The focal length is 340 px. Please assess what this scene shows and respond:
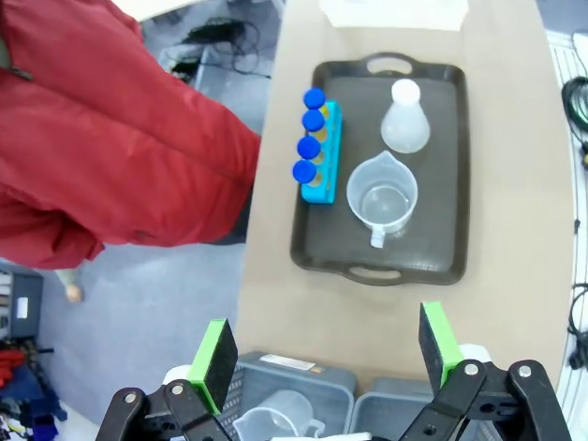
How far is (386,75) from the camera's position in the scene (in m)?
0.591

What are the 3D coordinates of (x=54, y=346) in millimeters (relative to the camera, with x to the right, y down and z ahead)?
(-1797, 939, 1978)

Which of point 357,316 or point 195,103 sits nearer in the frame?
point 357,316

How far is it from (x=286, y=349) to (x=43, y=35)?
2.070ft

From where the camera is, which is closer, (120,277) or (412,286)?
(412,286)

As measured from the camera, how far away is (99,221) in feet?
1.619

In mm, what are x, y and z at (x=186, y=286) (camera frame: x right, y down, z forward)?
(-557, 339, 1686)

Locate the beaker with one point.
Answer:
(380, 196)

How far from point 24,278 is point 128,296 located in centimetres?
105.2

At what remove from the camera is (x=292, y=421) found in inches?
16.98

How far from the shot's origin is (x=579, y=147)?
0.573 metres

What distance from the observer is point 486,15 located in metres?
0.549

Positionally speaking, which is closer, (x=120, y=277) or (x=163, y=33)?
(x=120, y=277)

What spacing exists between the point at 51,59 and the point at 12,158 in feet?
0.469

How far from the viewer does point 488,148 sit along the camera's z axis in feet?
1.708

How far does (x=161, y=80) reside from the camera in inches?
21.04

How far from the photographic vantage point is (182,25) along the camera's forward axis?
202.2 centimetres

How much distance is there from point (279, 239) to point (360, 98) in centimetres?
29.9
